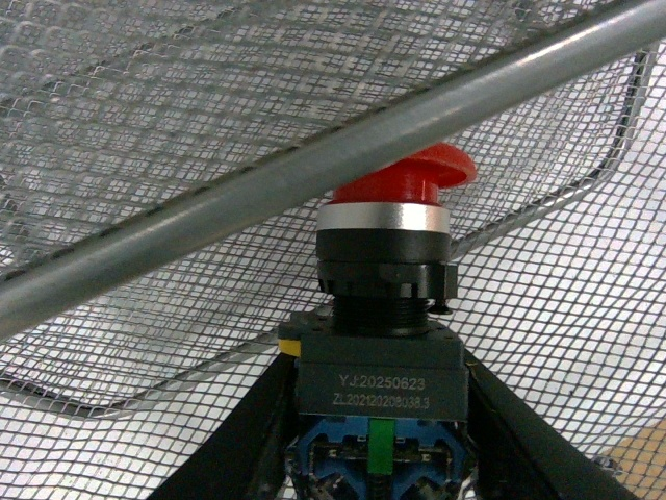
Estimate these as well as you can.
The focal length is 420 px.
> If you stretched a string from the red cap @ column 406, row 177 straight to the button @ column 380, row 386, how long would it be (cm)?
3.9 cm
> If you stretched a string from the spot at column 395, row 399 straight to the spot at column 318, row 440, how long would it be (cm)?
1.7 cm
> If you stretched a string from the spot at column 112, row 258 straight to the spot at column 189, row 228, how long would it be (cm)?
1.4 cm
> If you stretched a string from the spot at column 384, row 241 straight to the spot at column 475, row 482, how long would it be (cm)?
5.1 cm
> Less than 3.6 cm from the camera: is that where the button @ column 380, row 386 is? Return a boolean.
False
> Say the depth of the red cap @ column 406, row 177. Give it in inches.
3.1 in, roughly.
